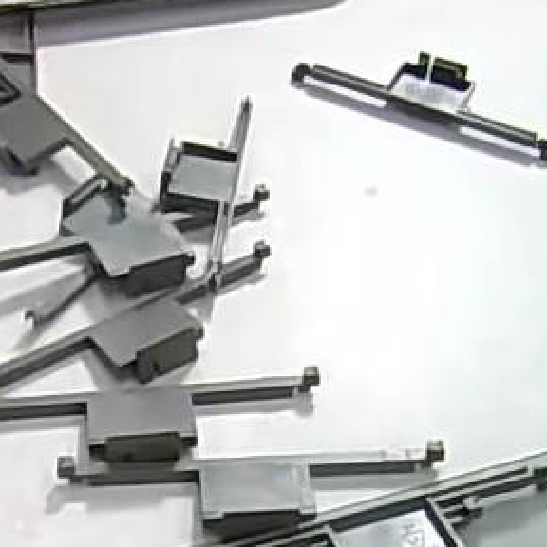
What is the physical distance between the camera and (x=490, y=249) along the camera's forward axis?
499 mm

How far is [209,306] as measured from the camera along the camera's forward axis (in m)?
0.45

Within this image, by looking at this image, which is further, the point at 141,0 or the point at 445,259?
the point at 141,0

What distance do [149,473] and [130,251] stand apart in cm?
11.0

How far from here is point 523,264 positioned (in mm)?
490

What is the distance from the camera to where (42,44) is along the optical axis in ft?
1.96

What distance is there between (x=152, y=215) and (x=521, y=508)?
0.20 metres

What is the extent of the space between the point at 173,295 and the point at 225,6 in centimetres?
23.9

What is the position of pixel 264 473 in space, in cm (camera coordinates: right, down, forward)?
(-0.3, 7.3, 38.8)

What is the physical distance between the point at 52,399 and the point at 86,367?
2.1cm

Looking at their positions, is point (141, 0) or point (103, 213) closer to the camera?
point (103, 213)

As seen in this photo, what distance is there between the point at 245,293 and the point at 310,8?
0.24 meters

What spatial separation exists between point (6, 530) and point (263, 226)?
7.45 inches

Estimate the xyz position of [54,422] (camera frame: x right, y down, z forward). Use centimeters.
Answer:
(-8.4, 5.7, 40.5)

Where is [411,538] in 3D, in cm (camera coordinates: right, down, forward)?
(4.8, 9.1, 36.7)

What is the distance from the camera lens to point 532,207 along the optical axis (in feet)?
1.71

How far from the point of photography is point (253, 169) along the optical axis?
0.51 m

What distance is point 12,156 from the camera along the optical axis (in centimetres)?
50.9

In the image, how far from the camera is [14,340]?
1.416ft

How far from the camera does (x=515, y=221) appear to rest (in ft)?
1.69
